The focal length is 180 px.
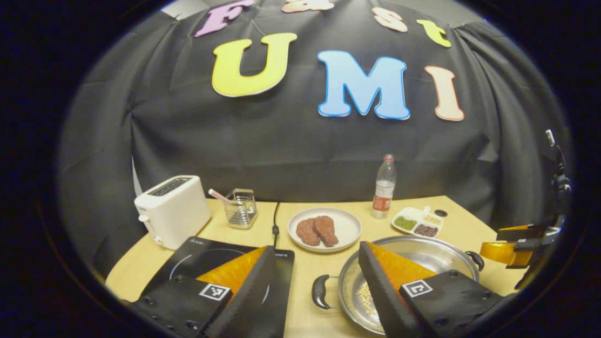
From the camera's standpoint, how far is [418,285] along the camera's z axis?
0.179 feet

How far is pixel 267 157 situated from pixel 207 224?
0.364 m

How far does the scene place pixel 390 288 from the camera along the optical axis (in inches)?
2.56

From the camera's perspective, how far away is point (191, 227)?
0.428 meters

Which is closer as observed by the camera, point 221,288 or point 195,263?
point 221,288

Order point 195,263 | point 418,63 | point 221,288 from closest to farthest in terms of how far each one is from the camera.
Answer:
point 221,288
point 195,263
point 418,63

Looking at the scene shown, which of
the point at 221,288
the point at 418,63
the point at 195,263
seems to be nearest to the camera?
the point at 221,288

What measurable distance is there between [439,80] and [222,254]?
3.618ft

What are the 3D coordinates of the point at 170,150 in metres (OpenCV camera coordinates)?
(-0.603, -0.098, 0.625)

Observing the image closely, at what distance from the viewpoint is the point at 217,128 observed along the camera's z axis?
61.3 cm

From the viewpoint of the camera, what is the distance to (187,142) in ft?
2.040

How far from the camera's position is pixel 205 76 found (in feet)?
1.785

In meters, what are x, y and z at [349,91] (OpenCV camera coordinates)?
(0.179, -0.333, 0.570)

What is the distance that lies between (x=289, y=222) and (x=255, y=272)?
16.44 inches

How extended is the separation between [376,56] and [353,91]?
23.5 centimetres

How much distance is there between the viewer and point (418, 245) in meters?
0.275

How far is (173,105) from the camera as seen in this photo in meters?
0.566

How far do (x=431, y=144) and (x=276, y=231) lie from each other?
2.352 feet

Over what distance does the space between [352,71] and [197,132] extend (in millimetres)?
677

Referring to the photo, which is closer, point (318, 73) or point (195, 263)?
point (195, 263)

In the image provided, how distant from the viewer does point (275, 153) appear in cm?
64.4

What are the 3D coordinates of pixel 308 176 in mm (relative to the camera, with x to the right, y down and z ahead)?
(29, 34, 660)

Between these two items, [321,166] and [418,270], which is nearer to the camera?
[418,270]
